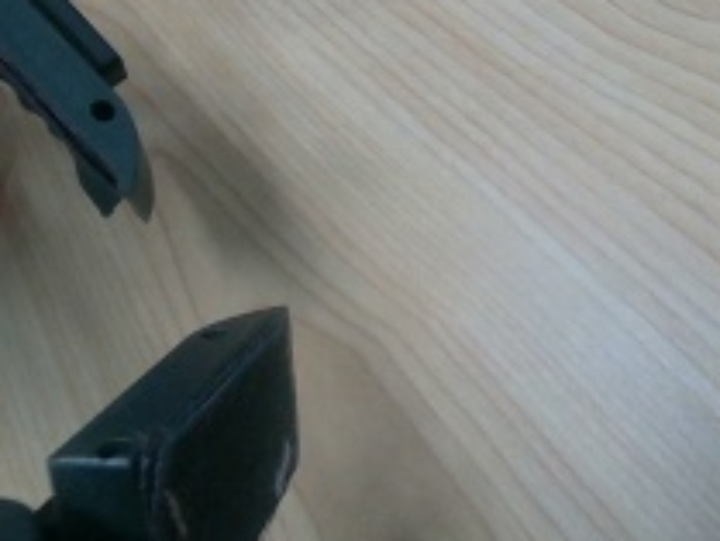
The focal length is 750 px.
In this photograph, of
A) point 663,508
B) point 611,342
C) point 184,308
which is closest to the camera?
point 663,508

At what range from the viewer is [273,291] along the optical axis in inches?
6.02

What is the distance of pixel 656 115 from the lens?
0.528 feet

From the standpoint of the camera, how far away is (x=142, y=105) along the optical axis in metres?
0.20

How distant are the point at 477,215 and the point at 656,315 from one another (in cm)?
4.3

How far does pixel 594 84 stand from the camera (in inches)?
6.77

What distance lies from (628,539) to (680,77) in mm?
112

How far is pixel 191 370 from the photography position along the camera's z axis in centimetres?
7.7

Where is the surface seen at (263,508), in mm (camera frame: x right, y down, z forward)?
(-10, 26, 84)

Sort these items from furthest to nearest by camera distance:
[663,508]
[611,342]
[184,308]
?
[184,308], [611,342], [663,508]

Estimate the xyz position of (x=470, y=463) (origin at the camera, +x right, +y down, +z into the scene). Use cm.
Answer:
(1.8, 3.1, 11.9)

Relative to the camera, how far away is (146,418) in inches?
2.67

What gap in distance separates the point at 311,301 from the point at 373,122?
53 mm

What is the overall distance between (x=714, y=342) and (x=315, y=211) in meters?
0.09

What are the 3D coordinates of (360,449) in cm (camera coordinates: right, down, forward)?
(0.0, 3.0, 12.6)

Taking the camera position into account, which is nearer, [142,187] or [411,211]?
[142,187]

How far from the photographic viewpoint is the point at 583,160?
15.7cm

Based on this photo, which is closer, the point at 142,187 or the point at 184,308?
the point at 142,187

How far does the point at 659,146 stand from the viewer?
155mm

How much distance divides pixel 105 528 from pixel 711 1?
18.6 centimetres

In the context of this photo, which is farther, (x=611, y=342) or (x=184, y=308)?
(x=184, y=308)

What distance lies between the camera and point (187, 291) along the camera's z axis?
15.8 centimetres

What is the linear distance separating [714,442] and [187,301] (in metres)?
0.10
